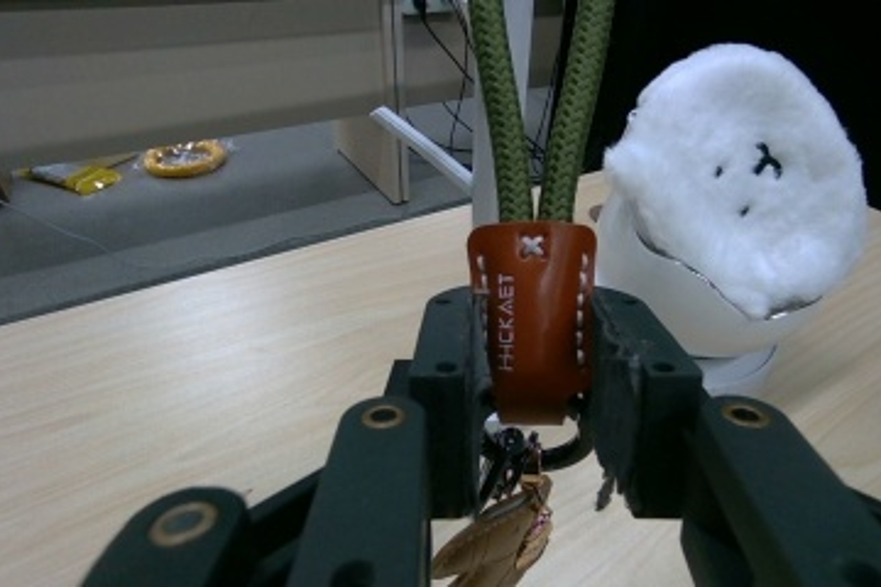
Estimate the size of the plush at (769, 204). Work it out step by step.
Real span ≈ 14.8 cm
Edges: (649, 84), (843, 278)
Span in pixels = √((843 - 649)² + (278 - 84)²) = 274 px
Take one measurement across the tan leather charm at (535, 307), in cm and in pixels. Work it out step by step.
Real span ≈ 3.7 cm
Edges: (530, 224), (543, 421)
Span in pixels = √((543 - 530)² + (421 - 224)²) = 197 px
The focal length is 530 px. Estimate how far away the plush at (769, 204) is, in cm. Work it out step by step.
Depth = focal length · real span / span in pixels = 530 · 14.8 / 274 = 28.6 cm
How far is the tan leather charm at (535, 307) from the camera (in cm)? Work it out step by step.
Depth = focal length · real span / span in pixels = 530 · 3.7 / 197 = 10.0 cm
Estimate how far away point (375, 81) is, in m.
1.48
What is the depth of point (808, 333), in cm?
37.6
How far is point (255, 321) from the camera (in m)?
0.36
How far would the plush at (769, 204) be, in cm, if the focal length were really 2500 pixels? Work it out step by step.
Depth = focal length · real span / span in pixels = 2500 · 14.8 / 274 = 135.0 cm
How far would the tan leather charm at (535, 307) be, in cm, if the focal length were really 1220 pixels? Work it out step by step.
Depth = focal length · real span / span in pixels = 1220 · 3.7 / 197 = 22.9 cm
